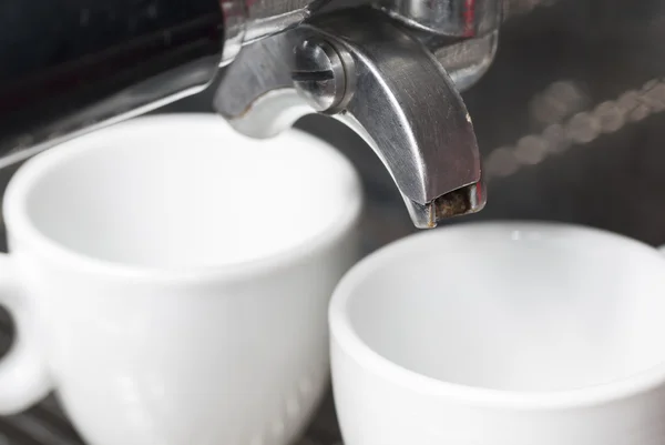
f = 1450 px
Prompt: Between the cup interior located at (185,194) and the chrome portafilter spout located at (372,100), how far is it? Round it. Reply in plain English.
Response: 4 in or so.

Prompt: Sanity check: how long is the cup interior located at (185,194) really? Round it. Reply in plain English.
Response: Somewhere around 3 in.

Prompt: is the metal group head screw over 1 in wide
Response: No.

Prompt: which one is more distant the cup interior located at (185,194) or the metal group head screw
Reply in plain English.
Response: The cup interior lies farther out.

